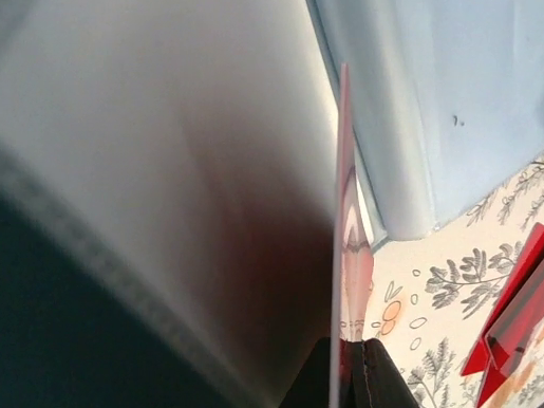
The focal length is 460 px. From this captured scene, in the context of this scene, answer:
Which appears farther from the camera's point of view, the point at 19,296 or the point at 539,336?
the point at 539,336

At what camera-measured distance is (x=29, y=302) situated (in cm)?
7.5

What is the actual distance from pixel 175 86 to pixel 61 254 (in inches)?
1.22

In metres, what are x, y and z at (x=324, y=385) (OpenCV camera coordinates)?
(0.008, 0.028, 0.070)

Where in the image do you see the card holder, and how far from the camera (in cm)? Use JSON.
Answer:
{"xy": [463, 72], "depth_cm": 10.2}

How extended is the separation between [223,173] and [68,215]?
0.026 meters

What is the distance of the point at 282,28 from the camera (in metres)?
0.081

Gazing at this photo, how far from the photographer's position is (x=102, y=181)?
0.074 m

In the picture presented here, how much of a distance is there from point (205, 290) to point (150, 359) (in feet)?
0.055

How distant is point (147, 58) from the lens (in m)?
0.070

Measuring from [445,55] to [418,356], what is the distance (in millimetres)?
124

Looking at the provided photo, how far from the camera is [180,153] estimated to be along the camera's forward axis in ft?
0.261

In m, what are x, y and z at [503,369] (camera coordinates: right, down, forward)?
(0.141, 0.101, 0.261)

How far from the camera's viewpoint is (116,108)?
0.071m

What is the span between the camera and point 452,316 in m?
0.182

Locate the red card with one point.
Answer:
[337,242]

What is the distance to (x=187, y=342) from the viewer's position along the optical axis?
0.098m

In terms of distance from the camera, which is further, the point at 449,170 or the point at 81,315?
the point at 449,170

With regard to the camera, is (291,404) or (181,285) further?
(181,285)
